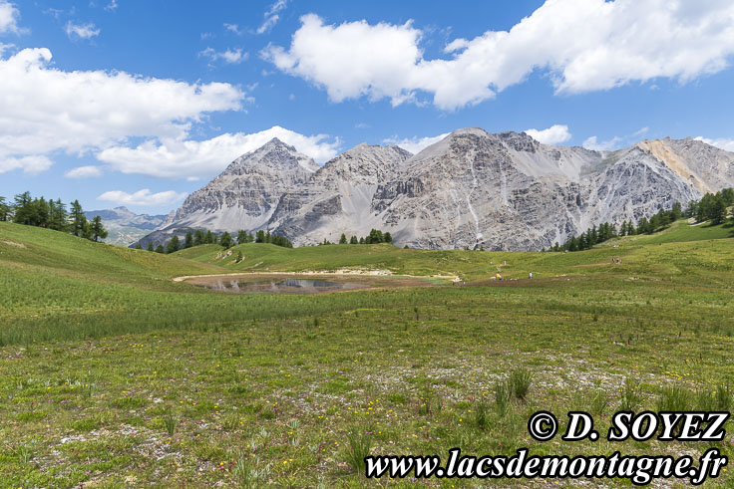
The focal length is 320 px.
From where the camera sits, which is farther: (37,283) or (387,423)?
(37,283)

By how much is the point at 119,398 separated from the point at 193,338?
41.0 feet

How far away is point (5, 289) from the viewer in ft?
120

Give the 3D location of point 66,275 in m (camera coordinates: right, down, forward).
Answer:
(-49.78, 5.12, 53.38)

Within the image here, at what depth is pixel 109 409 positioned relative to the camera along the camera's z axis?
11789 mm

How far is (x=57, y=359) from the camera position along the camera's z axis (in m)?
18.5

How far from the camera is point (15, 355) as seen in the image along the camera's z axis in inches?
757

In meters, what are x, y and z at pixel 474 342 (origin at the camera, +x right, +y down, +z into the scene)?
(7.38, 6.73, 22.19)

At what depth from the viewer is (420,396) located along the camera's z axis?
13.0m

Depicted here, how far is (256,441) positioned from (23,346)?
22724 millimetres

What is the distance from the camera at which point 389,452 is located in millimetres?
9281

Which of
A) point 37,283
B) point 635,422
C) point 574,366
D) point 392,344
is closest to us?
point 635,422

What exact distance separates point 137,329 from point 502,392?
2895cm

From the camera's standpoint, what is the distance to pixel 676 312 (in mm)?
32781

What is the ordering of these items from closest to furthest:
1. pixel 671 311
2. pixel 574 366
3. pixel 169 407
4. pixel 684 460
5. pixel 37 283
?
pixel 684 460 → pixel 169 407 → pixel 574 366 → pixel 671 311 → pixel 37 283

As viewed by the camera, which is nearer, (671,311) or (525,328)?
(525,328)

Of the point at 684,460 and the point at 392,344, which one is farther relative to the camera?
the point at 392,344

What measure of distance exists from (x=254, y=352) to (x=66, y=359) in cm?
1032

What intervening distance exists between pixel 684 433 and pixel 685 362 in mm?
10460

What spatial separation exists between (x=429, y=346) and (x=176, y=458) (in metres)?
15.9

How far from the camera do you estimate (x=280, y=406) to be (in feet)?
40.3

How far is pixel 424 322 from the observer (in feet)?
98.4

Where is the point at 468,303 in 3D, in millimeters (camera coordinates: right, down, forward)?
(13265, 7711, 42250)
